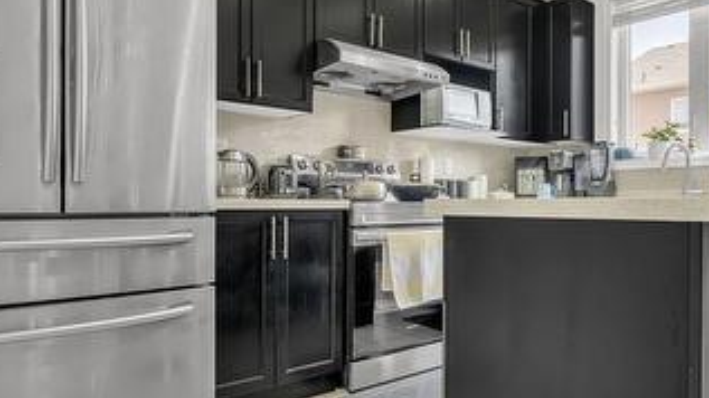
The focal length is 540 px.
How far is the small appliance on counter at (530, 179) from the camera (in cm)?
461.3
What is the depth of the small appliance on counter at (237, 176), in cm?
276.8
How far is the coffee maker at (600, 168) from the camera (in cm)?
369.9
